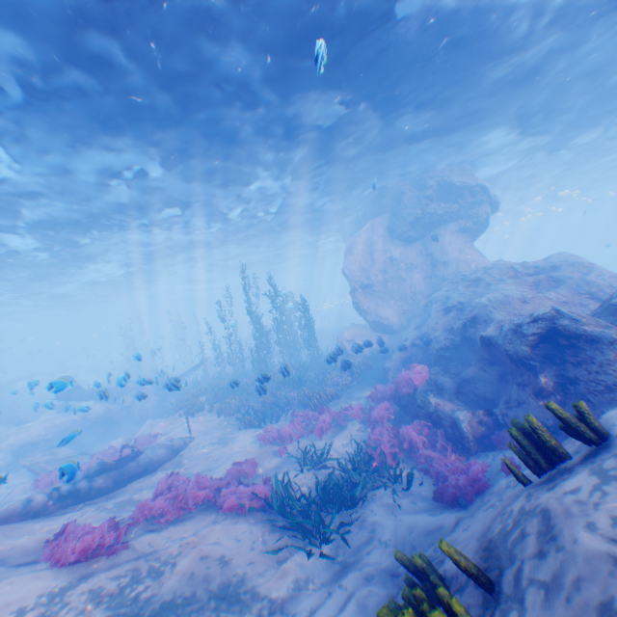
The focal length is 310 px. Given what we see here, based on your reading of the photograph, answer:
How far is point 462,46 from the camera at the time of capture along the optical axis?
10398 mm

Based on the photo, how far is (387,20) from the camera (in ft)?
29.1

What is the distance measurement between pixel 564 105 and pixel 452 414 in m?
17.4

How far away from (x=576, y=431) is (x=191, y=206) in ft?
67.5

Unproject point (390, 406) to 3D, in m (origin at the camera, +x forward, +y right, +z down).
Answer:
(11.44, 3.06, 3.63)

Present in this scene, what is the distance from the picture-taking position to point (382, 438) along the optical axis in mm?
9508

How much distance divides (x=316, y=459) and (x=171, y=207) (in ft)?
55.0

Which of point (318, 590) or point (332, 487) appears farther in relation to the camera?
point (332, 487)

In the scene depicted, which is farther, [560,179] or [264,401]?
[560,179]

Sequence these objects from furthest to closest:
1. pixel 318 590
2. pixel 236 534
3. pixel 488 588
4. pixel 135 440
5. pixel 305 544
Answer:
pixel 135 440
pixel 236 534
pixel 305 544
pixel 318 590
pixel 488 588

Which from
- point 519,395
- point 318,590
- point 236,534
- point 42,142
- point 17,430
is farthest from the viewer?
point 17,430

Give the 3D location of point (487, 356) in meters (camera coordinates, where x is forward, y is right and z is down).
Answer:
(9.59, 5.56, 1.48)

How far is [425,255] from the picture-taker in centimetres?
2098

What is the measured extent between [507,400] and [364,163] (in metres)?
14.8

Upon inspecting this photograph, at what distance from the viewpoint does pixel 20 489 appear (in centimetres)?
1346

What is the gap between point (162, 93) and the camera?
32.6 ft

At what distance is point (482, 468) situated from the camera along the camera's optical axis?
22.2 ft

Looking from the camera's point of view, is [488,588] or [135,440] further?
[135,440]

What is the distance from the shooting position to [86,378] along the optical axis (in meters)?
46.2

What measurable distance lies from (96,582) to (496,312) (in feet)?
40.1

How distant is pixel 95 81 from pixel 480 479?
14.5 metres

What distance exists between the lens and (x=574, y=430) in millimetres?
3807

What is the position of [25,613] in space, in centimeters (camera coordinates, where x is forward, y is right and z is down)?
(504, -462, 498)
